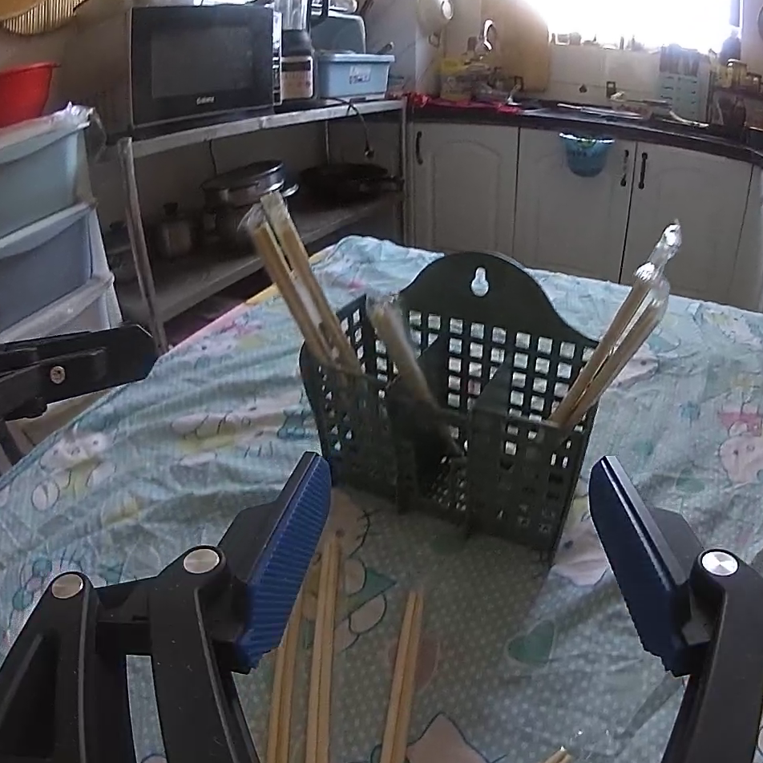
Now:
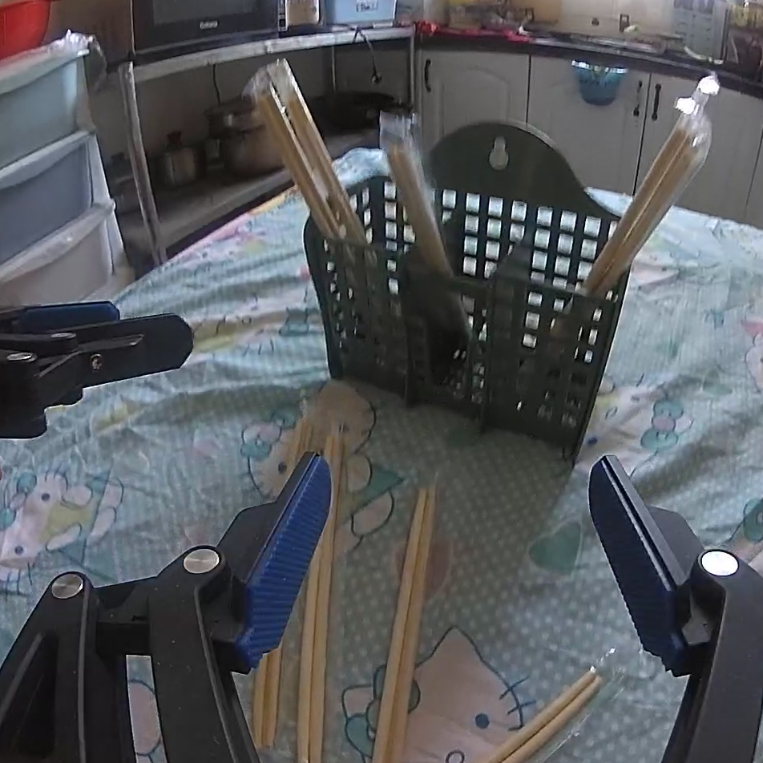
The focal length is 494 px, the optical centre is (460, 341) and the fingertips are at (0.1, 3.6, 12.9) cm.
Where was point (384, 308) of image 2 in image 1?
[375, 427]
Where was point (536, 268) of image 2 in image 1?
[516, 387]
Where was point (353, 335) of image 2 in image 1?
[346, 447]
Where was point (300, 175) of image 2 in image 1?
[292, 301]
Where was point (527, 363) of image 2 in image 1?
[505, 480]
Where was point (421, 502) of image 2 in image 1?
[411, 603]
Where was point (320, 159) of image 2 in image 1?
[310, 283]
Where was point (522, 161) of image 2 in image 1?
[501, 289]
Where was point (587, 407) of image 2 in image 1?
[563, 515]
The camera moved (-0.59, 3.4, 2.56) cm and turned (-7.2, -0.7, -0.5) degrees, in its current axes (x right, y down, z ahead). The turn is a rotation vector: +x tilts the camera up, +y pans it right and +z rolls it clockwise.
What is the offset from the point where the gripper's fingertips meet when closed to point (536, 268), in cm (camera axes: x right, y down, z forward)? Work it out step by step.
Same point in image 1: (516, 387)
Lens distortion: small
With the camera's turn undone = (516, 387) rotated by (7.2, 0.7, 0.5) degrees = (522, 325)
Shift in y = 325 - 268 = 57 px
Pixels from centre = 325 - 341 = -16 px
Depth = (focal length × move down - pixels from centre × move ahead) / shift = (494 × 3.4 - (-16) × 2.56) / 57 = (1679.6 - (-40.96)) / 57 = 1720.56 / 57 = 30.2 cm
Right of the camera = (x - centre x) × depth / focal length = (536 - 460) × 30.2 / 494 = 4.6 cm
Down from the camera = (y - centre y) × depth / focal length = (268 - 341) × 30.2 / 494 = -4.5 cm
Offset = (right, down, depth) - fingertips = (4.6, -4.5, 30.2) - (0.1, 3.6, 12.9) = (4.5, -8.1, 17.3) cm
Would the fingertips close on that exact spot? no
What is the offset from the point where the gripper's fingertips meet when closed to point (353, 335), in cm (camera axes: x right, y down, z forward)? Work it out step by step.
Same point in image 1: (346, 447)
Lens distortion: too large to triangulate
Depth ≈ 29.9 cm
Right of the camera = (x - centre x) × depth / focal length = (353 - 460) × 29.9 / 494 = -6.5 cm
Down from the camera = (y - centre y) × depth / focal length = (335 - 341) × 29.9 / 494 = -0.4 cm
Offset = (right, down, depth) - fingertips = (-6.5, -0.4, 29.9) - (0.1, 3.6, 12.9) = (-6.6, -4.0, 17.0) cm
Would the fingertips close on that exact spot? no
